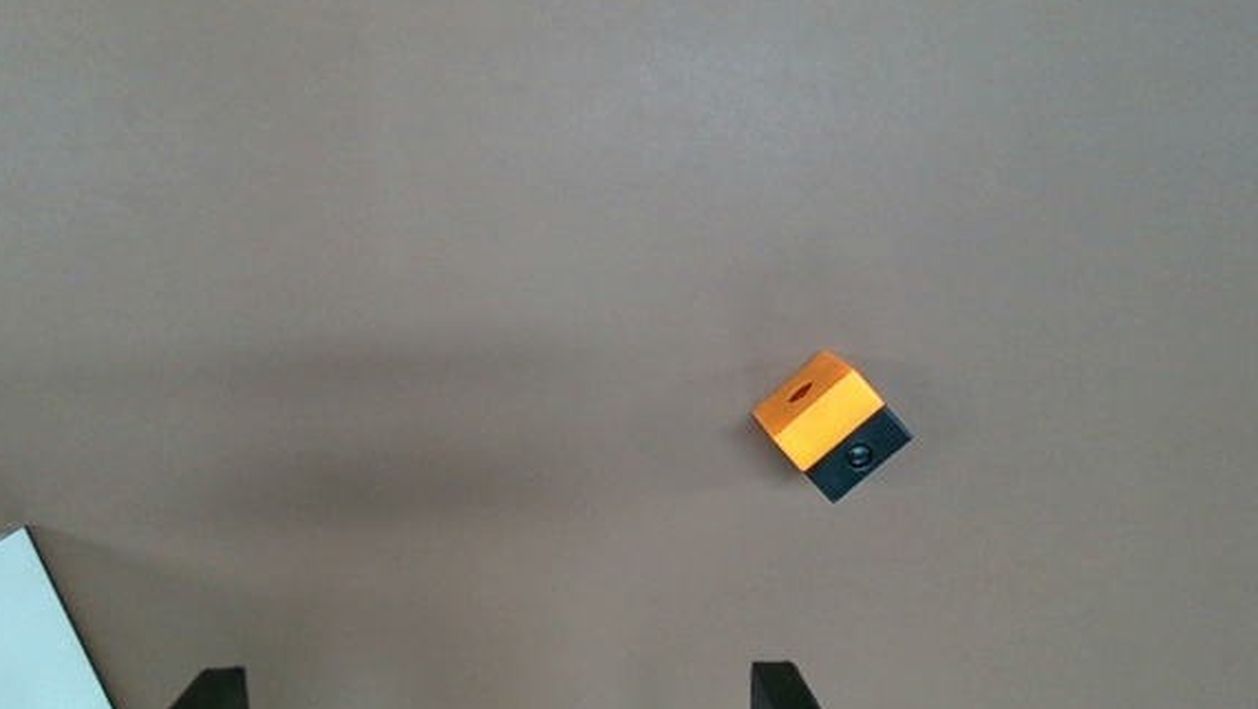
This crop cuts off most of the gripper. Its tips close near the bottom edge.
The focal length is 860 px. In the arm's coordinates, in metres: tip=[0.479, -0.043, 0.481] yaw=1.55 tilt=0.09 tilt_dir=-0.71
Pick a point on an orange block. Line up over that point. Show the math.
Orange block: at (828, 400)
Where the gripper would land: (572, 327)
Offset right in the image ≈ 0.171 m
Offset up in the image ≈ -0.039 m
Image right, in the arm's axes = (cos(yaw), sin(yaw)) = (cos(1.55), sin(1.55)) = (0.021, 1.000)
Image up, in the arm's axes = (-sin(yaw), cos(yaw)) = (-1.000, 0.021)
Move = offset right × image right + offset up × image up = 0.171 × (0.021, 1.000) + (-0.039) × (-1.000, 0.021) = (0.043, 0.170) m
New position = tip + move = (0.479, -0.043) + (0.043, 0.170) = (0.522, 0.127) m
Distance to move = √(0.043² + 0.170²) = 0.175 m
Lined up before the move (within 0.02 m)? 0.175 ≥ 0.02, so no
